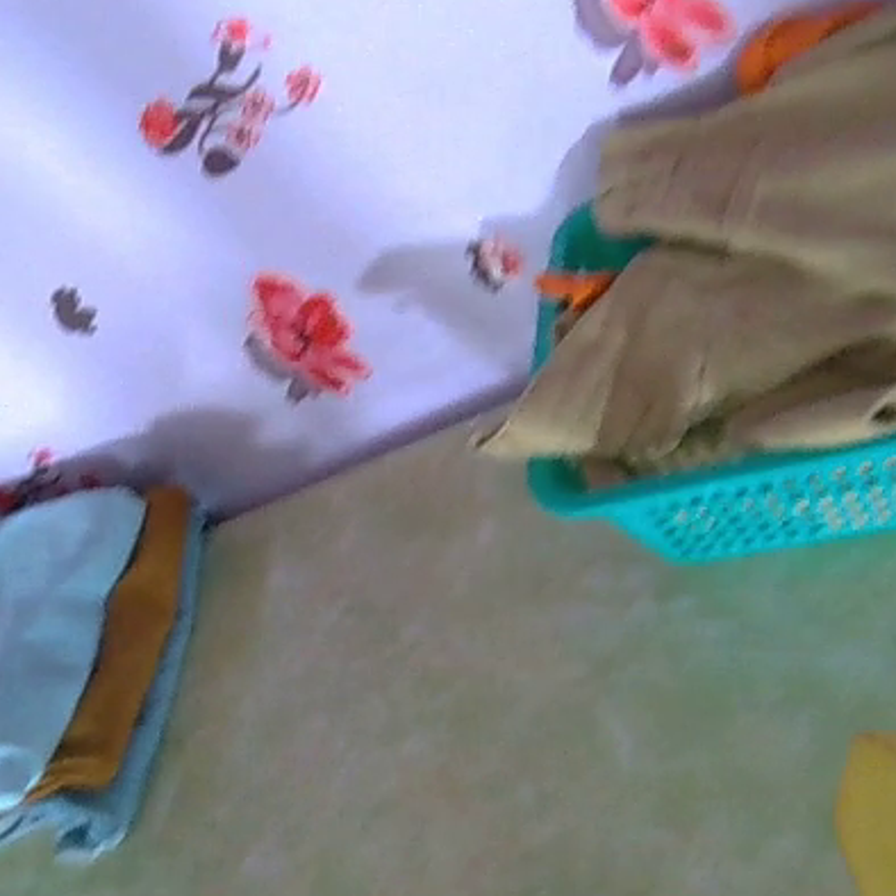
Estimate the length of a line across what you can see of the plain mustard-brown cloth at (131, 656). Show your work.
Actual size ≈ 4.2 cm
Opposite edges: (101, 644), (156, 666)
Apparent size = √((156 − 101)² + (666 − 644)²) = 59 px
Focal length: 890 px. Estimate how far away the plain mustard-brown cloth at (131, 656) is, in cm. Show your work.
Depth = focal length × actual size ÷ apparent size = 890 × 4.2 ÷ 59 = 63.4 cm
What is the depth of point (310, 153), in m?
0.574
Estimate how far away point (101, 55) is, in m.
0.539
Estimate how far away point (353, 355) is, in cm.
68.0
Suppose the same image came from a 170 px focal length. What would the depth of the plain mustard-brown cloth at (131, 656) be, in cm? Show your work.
Depth = focal length × actual size ÷ apparent size = 170 × 4.2 ÷ 59 = 12.1 cm
